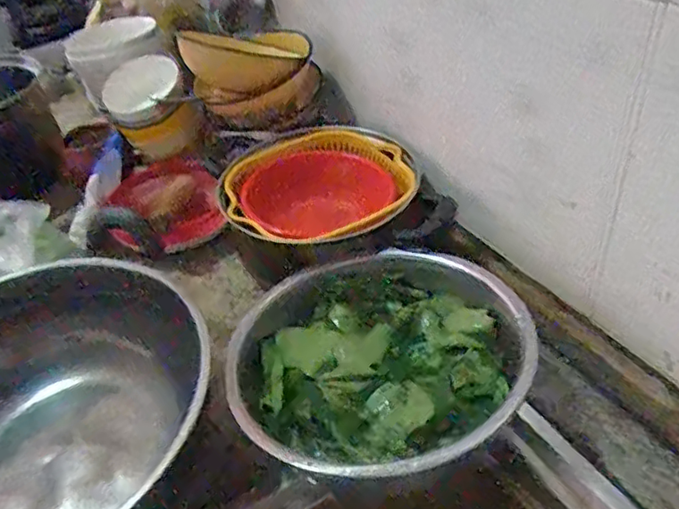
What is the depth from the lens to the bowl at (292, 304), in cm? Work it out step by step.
Opposite edges: (225, 362), (537, 362)
True size across the view: about 28.8 cm
Size in the image = 537 - 225 = 312 px
Focal length: about 600 px
Depth = focal length * true size / size in the image = 600 * 28.8 / 312 = 55.4 cm
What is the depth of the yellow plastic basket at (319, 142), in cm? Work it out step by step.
Opposite edges: (221, 208), (410, 156)
True size across the view: about 24.3 cm
Size in the image = sqrt((410 - 221)^2 + (208 - 156)^2) = 196 px
Depth = focal length * true size / size in the image = 600 * 24.3 / 196 = 74.4 cm
